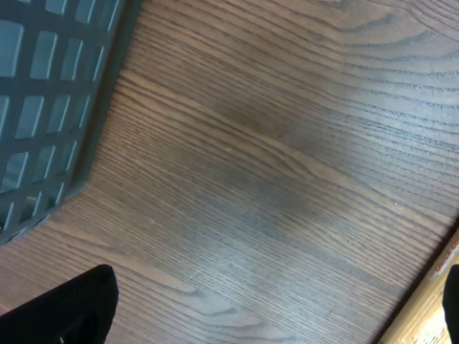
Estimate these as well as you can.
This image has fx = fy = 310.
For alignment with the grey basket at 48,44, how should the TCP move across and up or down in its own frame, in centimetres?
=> Left by 12.2 cm and up by 6.2 cm.
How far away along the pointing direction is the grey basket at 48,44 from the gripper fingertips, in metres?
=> 0.107 m.
